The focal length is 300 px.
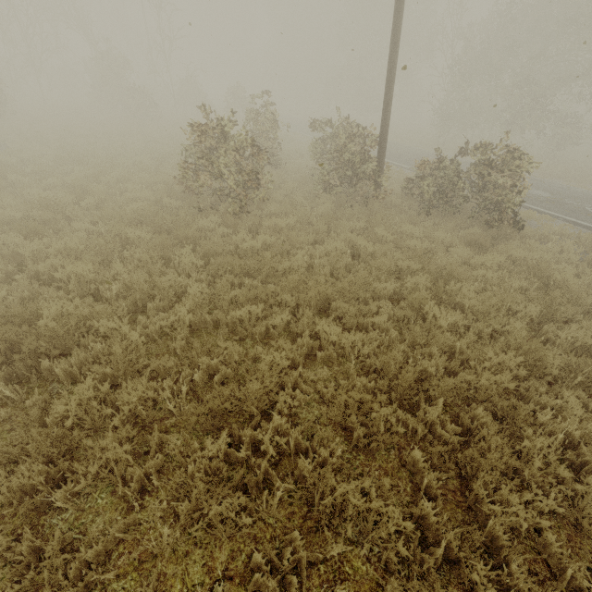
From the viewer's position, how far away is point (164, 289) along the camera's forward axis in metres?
5.98

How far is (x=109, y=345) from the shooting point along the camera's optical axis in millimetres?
4516

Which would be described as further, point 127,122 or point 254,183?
point 127,122

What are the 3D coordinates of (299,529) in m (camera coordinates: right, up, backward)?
(0.03, -2.42, -3.06)

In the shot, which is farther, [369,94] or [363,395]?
[369,94]

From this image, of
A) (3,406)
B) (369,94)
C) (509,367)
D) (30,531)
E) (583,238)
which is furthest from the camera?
(369,94)

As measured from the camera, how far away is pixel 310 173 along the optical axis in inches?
532

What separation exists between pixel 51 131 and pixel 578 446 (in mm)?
25465

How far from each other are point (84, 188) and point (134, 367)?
8.68 m

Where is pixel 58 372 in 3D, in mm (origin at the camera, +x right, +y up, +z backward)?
(-3231, -1039, -4031)

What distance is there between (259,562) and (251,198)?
8.92m

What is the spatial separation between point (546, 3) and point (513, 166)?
24397 millimetres

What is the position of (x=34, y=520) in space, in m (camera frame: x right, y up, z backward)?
(-2.61, -2.24, -2.95)

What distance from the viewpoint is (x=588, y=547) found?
3.14 m

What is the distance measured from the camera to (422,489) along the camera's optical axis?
3.28 m

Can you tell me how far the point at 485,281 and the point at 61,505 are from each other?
324 inches

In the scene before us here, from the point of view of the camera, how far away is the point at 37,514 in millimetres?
2988

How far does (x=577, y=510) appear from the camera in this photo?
3404 mm

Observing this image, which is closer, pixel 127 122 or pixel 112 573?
pixel 112 573

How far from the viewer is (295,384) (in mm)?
4480

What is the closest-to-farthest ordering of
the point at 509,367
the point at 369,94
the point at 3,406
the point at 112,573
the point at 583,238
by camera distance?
the point at 112,573 → the point at 3,406 → the point at 509,367 → the point at 583,238 → the point at 369,94

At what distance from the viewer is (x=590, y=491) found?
328 centimetres
